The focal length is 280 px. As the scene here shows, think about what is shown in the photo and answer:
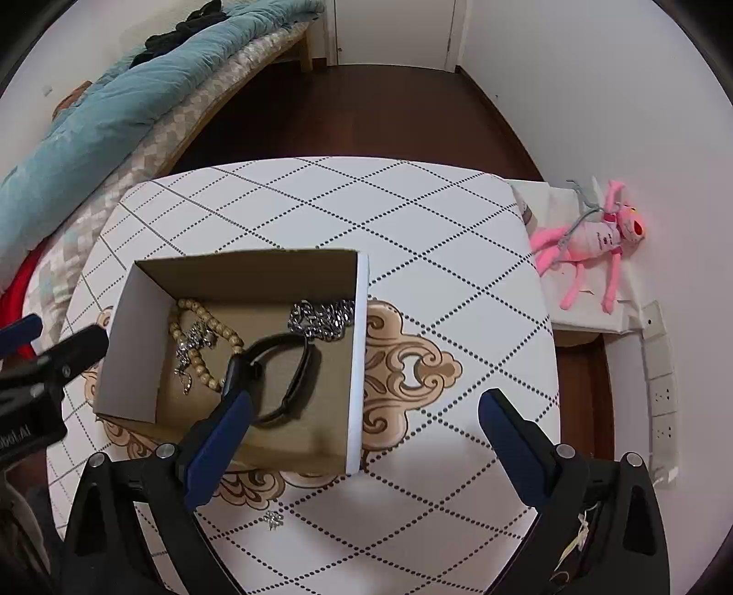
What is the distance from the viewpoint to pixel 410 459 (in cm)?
17.7

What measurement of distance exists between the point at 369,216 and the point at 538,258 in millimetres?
456

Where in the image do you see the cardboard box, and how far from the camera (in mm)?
(355, 357), 134 mm

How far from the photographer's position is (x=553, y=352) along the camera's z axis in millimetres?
206

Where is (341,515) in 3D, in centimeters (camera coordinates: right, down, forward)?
(-1.6, 14.3, 16.0)

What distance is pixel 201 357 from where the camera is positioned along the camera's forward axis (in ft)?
0.662

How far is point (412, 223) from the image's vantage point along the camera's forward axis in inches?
10.13

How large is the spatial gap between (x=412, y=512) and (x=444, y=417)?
0.246ft

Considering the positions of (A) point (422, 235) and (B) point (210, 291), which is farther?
(A) point (422, 235)

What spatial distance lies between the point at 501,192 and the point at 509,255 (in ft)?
0.306

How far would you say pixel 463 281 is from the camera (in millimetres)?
233

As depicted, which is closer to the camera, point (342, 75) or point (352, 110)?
point (352, 110)

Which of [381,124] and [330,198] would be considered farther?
[381,124]

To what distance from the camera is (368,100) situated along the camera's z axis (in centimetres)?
117.7

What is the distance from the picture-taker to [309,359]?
0.193 meters

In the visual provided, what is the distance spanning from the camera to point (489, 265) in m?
0.239

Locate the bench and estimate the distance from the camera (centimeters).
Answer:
(321, 206), 26.6 centimeters

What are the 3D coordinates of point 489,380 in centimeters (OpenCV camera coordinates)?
(9.7, 5.3, 19.8)

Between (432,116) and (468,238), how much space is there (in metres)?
1.276
